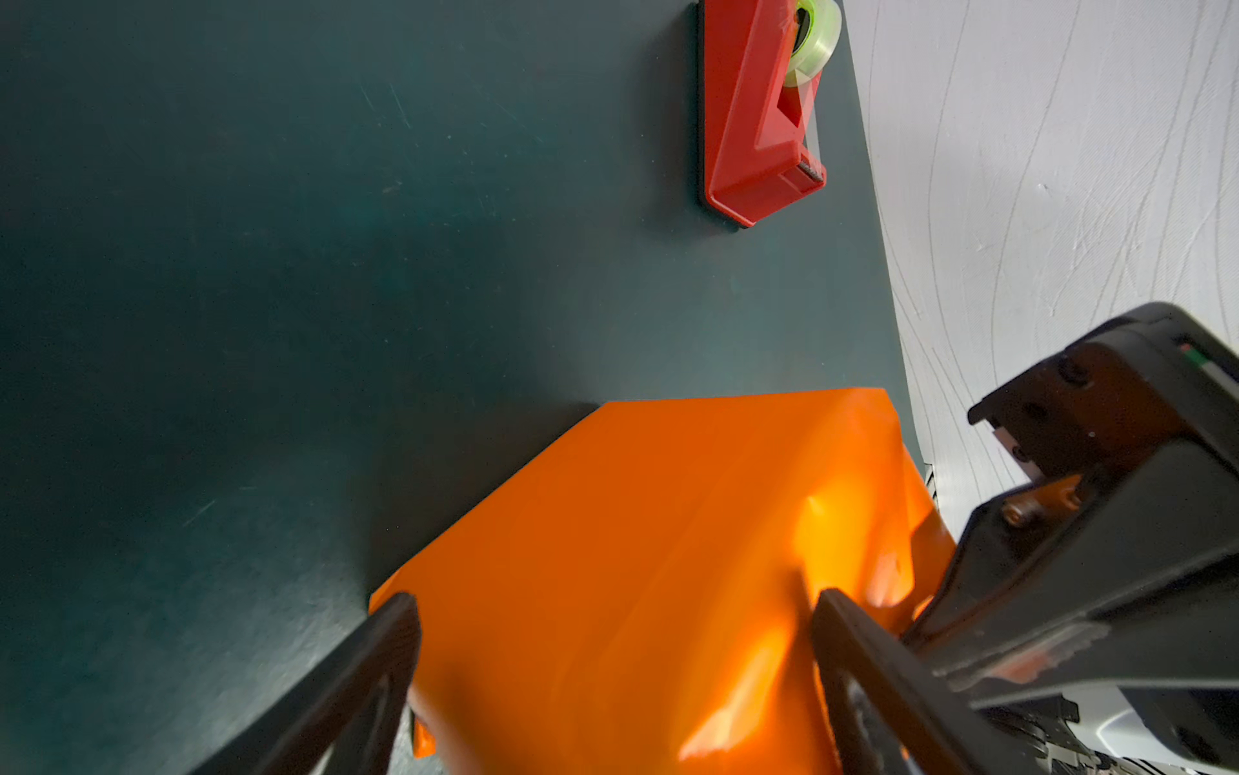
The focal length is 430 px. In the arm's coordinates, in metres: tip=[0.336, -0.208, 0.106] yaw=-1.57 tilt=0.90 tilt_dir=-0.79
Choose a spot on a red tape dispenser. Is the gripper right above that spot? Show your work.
Red tape dispenser: pixel (750, 121)
Where the gripper would land: (614, 624)
Error right in the picture ≈ 0.170 m
Error up in the picture ≈ 0.222 m
Picture right, in the arm's axes = (cos(yaw), sin(yaw)) = (cos(-1.57), sin(-1.57)) = (0.001, -1.000)
Picture up, in the arm's axes = (-sin(yaw), cos(yaw)) = (1.000, 0.001)
Move = error right * picture right + error up * picture up = 0.170 * (0.001, -1.000) + 0.222 * (1.000, 0.001) = (0.222, -0.170) m
Target = tip + move = (0.336, -0.208) + (0.222, -0.170) = (0.558, -0.378) m
Length of the move = sqrt(0.222^2 + (-0.170)^2) = 0.280 m
Lined up (within 0.02 m)? 0.280 >= 0.02, so no
